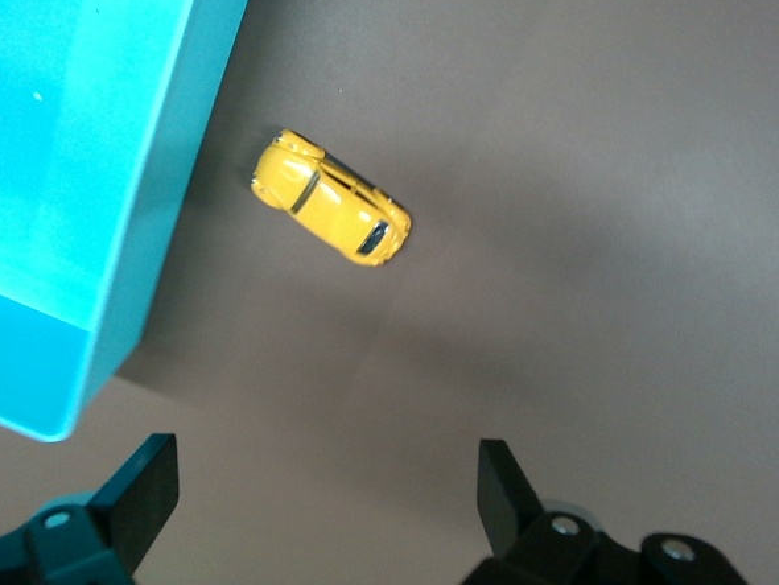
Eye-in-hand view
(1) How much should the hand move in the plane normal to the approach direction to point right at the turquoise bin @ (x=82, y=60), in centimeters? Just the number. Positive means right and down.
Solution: [-16.5, -18.3]
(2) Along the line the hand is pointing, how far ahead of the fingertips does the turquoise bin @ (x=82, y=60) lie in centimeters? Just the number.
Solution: 17.2
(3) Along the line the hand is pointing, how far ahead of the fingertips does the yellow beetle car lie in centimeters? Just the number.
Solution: 15.9
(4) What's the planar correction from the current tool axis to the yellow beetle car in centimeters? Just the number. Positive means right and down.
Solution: [-2.8, -10.5]
